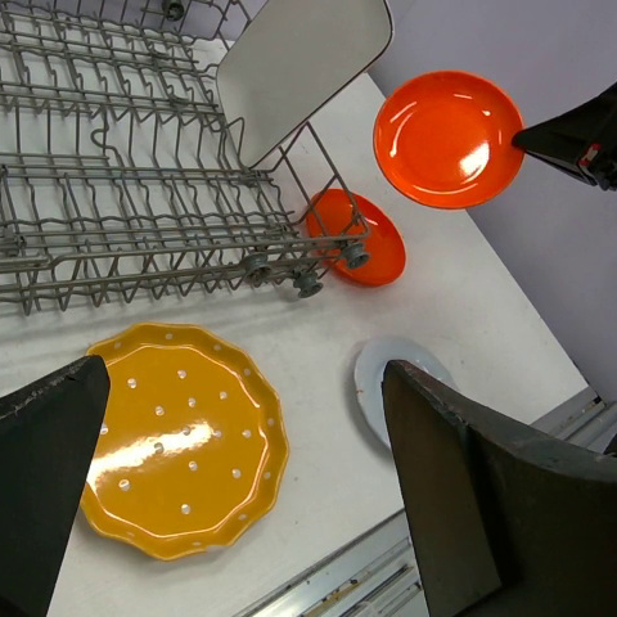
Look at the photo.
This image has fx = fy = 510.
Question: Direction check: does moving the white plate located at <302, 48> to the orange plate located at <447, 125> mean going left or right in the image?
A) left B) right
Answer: B) right

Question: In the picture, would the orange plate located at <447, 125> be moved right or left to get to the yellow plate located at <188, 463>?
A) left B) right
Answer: A) left

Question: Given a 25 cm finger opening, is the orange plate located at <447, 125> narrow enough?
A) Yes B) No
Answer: A) Yes

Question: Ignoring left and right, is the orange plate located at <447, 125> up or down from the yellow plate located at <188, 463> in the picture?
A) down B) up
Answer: B) up

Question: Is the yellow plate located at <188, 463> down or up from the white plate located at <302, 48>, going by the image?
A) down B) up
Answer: A) down

